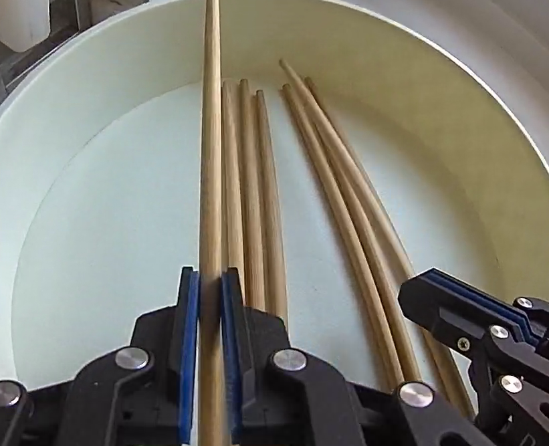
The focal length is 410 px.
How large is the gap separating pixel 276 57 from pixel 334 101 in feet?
0.148

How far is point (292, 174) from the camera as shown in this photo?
0.210 meters

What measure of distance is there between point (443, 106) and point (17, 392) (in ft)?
0.792

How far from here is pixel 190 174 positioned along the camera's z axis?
0.194 meters

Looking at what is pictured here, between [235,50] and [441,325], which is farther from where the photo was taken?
[235,50]

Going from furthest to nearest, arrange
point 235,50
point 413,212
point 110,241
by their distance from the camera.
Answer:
point 413,212
point 235,50
point 110,241

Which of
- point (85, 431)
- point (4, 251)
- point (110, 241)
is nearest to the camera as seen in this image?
point (85, 431)

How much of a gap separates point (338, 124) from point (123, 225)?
0.132 meters

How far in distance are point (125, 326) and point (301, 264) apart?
0.085 metres

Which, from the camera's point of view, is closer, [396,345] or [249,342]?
[249,342]

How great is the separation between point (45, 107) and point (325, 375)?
0.462 feet

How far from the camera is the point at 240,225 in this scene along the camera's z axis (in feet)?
0.609

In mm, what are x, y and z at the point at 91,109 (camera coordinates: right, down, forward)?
(-84, -52, 170)

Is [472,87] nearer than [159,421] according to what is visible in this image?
No

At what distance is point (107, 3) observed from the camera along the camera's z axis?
0.672ft

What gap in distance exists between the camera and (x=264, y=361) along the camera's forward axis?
8.0 centimetres

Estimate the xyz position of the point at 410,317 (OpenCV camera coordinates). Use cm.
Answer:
(5.7, 4.0, 16.1)

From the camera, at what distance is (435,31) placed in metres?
0.352

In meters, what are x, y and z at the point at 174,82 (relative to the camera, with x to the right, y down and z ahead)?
(-0.052, -0.074, 0.203)

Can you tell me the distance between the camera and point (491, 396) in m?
0.097

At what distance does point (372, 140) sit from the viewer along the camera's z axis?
9.25 inches

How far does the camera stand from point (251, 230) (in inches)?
7.34

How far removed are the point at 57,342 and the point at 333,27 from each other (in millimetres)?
206
